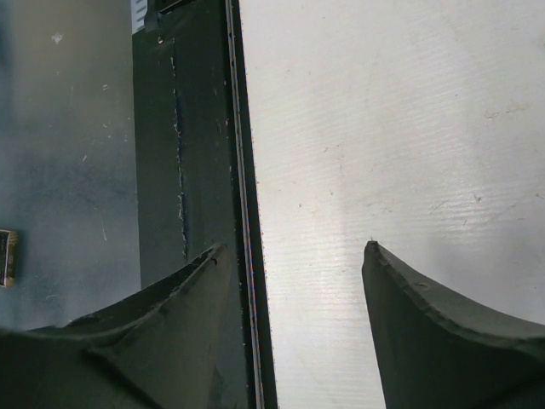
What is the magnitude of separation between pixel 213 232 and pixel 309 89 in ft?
0.52

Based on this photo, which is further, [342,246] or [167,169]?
[167,169]

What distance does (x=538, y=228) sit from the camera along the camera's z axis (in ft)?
0.70

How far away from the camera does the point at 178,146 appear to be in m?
0.38

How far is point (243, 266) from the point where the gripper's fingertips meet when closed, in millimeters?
190

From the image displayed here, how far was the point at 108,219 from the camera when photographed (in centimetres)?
44.0

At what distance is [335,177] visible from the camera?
0.948ft

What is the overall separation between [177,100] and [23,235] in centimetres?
33.3

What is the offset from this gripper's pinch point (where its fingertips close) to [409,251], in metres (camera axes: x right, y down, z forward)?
(0.088, 0.014, 0.105)

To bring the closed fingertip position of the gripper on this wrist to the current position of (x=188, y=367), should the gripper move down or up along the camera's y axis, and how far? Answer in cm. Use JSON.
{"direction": "down", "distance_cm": 2.2}

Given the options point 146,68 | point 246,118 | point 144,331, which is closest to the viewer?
point 144,331

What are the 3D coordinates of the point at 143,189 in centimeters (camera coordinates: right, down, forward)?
(-13.9, -1.6, 40.9)

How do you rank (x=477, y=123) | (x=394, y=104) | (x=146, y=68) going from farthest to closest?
1. (x=146, y=68)
2. (x=394, y=104)
3. (x=477, y=123)

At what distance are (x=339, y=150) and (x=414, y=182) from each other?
6.4 cm

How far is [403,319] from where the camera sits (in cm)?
9.1

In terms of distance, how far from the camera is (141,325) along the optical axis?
2.84 inches

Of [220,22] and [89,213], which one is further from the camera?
[89,213]

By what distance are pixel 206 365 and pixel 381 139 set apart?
0.21 meters

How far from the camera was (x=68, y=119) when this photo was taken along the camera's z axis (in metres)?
0.50

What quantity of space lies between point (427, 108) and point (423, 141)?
23 mm

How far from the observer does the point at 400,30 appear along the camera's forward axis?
268mm

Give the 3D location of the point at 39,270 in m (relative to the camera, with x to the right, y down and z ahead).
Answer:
(-0.313, 0.089, 0.514)

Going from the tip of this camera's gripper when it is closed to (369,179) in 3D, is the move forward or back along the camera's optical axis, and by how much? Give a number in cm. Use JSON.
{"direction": "forward", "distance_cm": 12.4}

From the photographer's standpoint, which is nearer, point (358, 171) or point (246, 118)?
point (358, 171)

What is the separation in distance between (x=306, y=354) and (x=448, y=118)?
0.680 ft

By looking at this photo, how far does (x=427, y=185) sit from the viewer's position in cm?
25.1

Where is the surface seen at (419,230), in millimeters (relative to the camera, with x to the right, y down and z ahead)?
(103, 18, 251)
